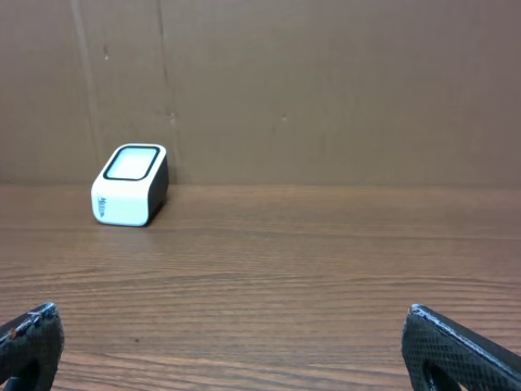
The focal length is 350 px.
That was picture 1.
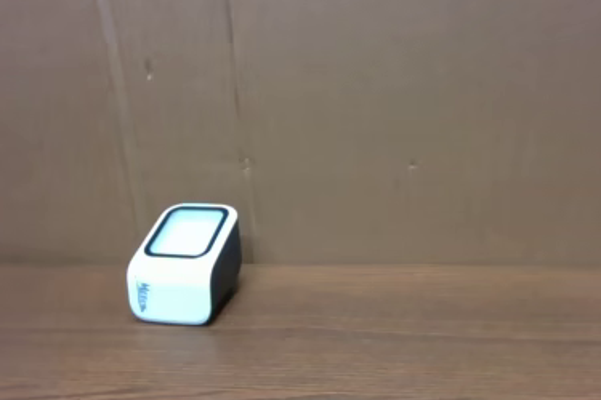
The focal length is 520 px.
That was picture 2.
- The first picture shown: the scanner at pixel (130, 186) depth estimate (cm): 50
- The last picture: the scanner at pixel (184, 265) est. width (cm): 11
